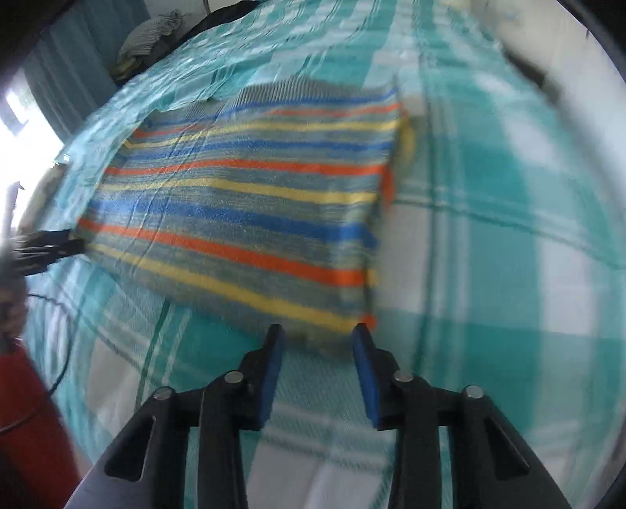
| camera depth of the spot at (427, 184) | 15 cm |
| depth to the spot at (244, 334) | 13 cm |
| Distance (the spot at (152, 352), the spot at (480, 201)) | 26 cm |
